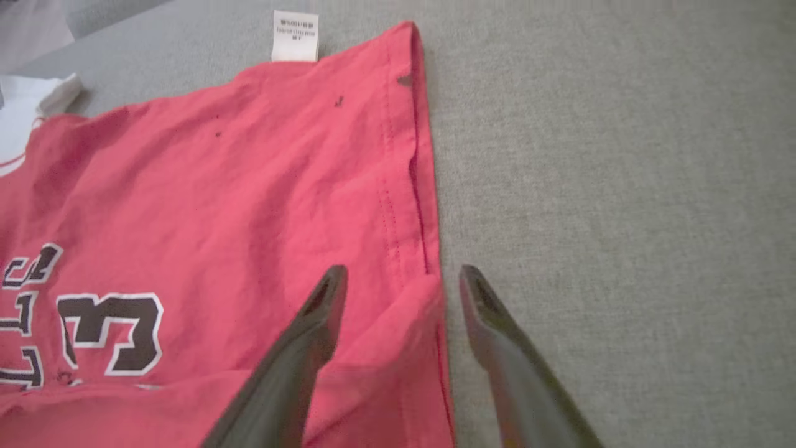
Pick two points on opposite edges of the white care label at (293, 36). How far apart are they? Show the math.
Actual span ~ 2.6 cm
Edges: (273, 35), (318, 38)
Span in pixels = sqrt((318 - 273)**2 + (38 - 35)**2) = 45 px
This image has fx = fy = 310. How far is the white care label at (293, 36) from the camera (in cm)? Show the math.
Distance = focal length * actual span / span in pixels = 310 * 2.6 / 45 = 17.9 cm
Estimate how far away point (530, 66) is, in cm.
16.1
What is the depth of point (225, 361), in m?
0.144
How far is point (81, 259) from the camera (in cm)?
17.6
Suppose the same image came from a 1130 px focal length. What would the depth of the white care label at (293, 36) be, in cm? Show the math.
Distance = focal length * actual span / span in pixels = 1130 * 2.6 / 45 = 65.3 cm
